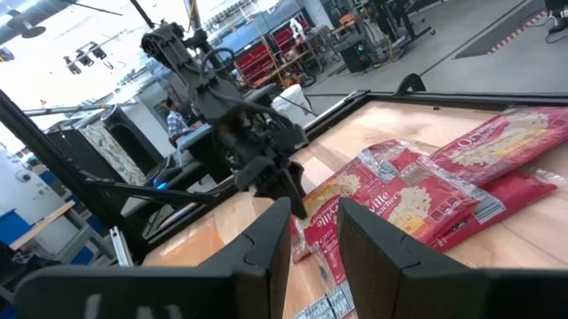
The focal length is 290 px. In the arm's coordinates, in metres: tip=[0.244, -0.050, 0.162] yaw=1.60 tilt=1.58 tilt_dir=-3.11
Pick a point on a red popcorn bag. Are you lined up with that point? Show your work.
Red popcorn bag: at (524, 132)
Where the gripper would land, going straight down: below the image
Gap right in the image ≈ 0.218 m
Gap up in the image ≈ 0.240 m
Image right, in the arm's axes = (cos(yaw), sin(yaw)) = (cos(1.60), sin(1.60)) = (-0.029, 1.000)
Image up, in the arm's axes = (-sin(yaw), cos(yaw)) = (-1.000, -0.029)
Move = gap right × image right + gap up × image up = 0.218 × (-0.029, 1.000) + 0.240 × (-1.000, -0.029) = (-0.246, 0.211) m
New position = tip + move = (0.244, -0.050) + (-0.246, 0.211) = (-0.002, 0.161) m
Length of the move = √((-0.246)² + 0.211²) = 0.324 m
Lined up (within 0.02 m)? 0.324 ≥ 0.02, so no
